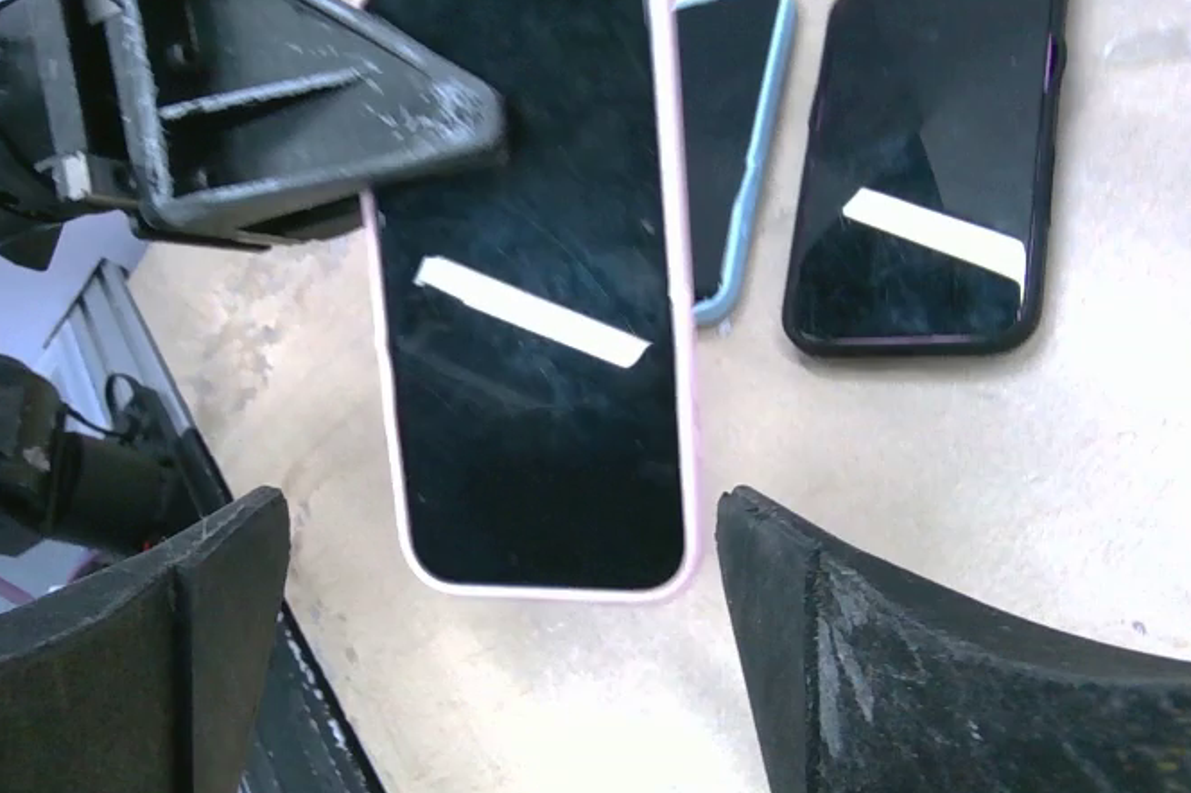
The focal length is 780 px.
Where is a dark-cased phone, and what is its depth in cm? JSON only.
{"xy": [931, 119], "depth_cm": 25.4}
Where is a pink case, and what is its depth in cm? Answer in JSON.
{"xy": [684, 262], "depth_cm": 16.3}
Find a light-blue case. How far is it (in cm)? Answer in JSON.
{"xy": [741, 217], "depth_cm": 28.7}
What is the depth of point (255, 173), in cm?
18.4
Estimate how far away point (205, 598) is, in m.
0.11
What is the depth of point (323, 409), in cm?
42.2
